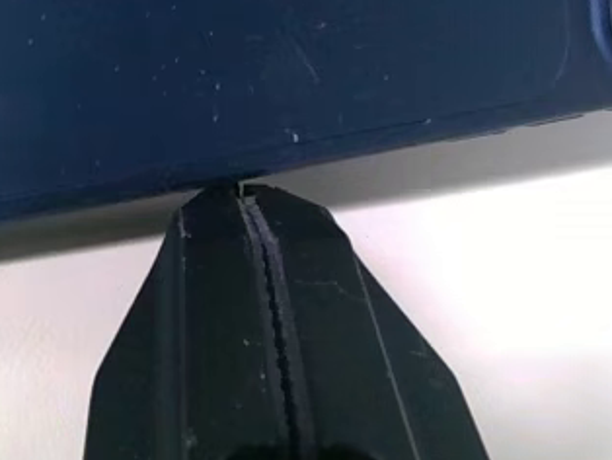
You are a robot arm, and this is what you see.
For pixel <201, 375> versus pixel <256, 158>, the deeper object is pixel <256, 158>.
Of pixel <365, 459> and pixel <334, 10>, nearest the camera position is pixel <365, 459>.
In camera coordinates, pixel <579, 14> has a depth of 0.12 meters.
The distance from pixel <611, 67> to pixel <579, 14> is 0.01 meters.
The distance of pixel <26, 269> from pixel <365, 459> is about 0.06 meters.
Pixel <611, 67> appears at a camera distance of 0.12 meters.
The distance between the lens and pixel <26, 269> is 0.10 meters.
